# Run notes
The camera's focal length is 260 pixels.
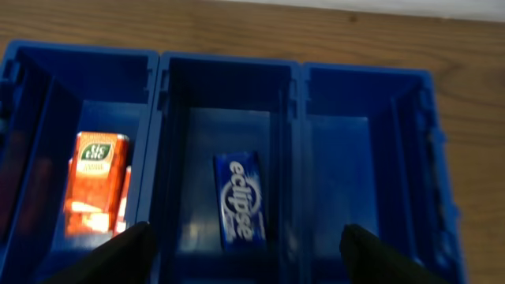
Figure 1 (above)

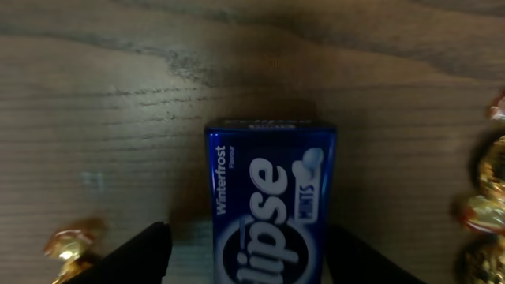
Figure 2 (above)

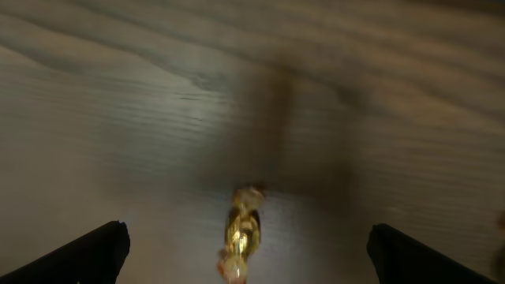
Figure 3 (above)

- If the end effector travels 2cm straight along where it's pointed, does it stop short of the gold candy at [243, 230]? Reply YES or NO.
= YES
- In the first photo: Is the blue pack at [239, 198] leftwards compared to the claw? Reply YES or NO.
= YES
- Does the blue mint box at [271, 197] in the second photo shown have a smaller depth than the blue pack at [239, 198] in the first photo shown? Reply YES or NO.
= YES
